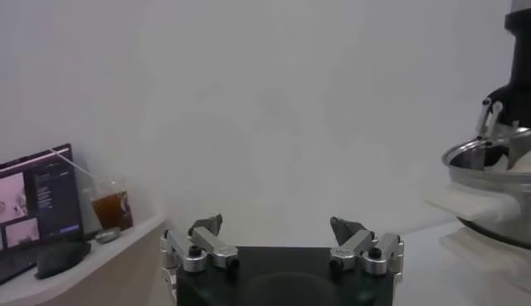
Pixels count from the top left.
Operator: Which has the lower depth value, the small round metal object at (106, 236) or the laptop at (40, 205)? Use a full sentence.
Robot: Of the small round metal object at (106, 236) and the laptop at (40, 205), the one in front from the camera's view is the small round metal object.
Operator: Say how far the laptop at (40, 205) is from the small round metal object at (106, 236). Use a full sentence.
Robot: The laptop at (40, 205) and the small round metal object at (106, 236) are 28cm apart.
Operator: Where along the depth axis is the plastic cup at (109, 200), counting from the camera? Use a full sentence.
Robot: Judging by eye, the plastic cup at (109, 200) is 63cm from the camera.
